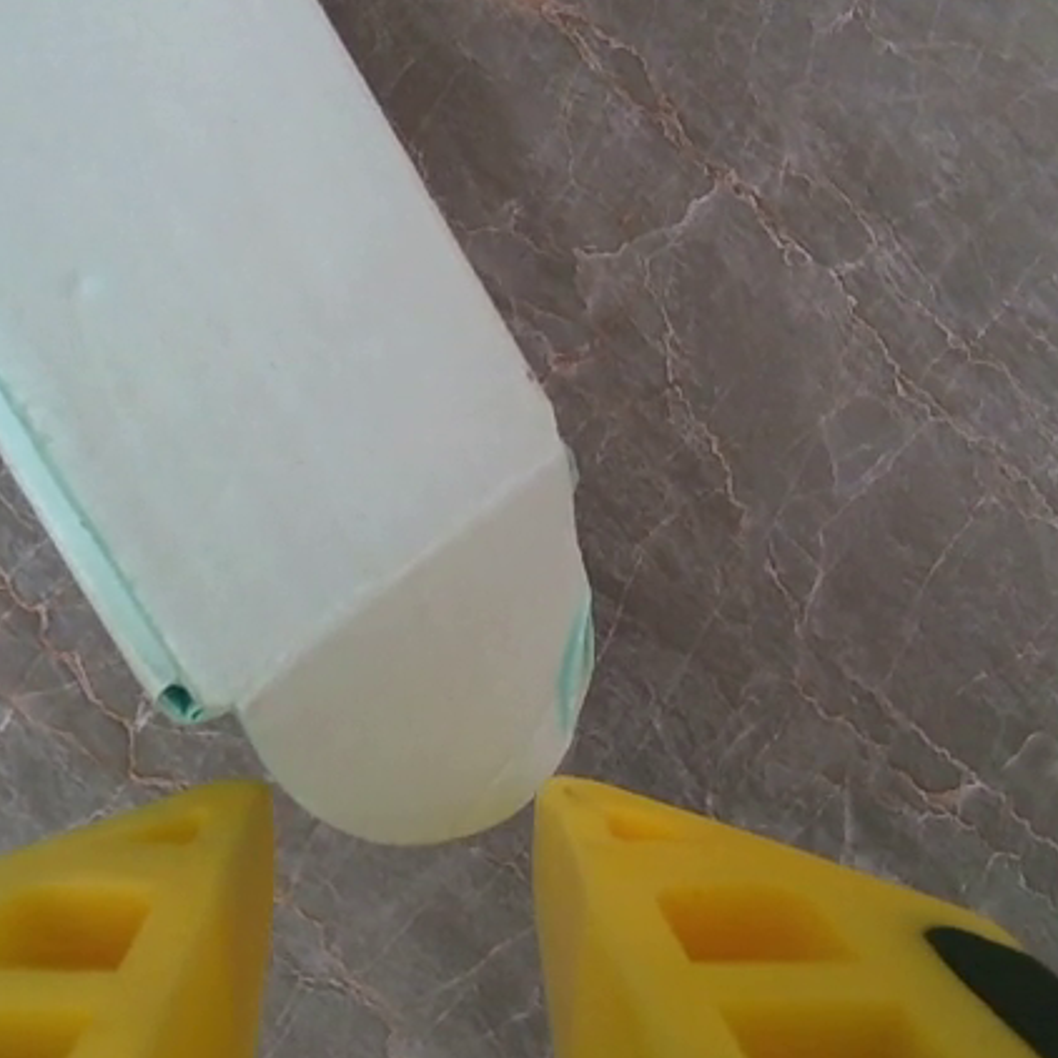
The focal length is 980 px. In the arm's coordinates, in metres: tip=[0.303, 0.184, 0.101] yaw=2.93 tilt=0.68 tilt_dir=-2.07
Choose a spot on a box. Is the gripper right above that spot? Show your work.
Box: at (121, 239)
Spot straight below the gripper: (407, 824)
Gap right in the image ≈ -0.028 m
Gap up in the image ≈ 0.047 m
Image right, in the arm's axes = (cos(yaw), sin(yaw)) = (cos(2.93), sin(2.93)) = (-0.978, 0.210)
Image up, in the arm's axes = (-sin(yaw), cos(yaw)) = (-0.210, -0.978)
Move = gap right * image right + gap up * image up = -0.028 * (-0.978, 0.210) + 0.047 * (-0.210, -0.978) = (0.018, -0.052) m
New position = tip + move = (0.303, 0.184) + (0.018, -0.052) = (0.321, 0.132) m
Distance to move = sqrt(0.018^2 + (-0.052)^2) = 0.055 m
Lined up (within 0.02 m)? 0.055 >= 0.02, so no
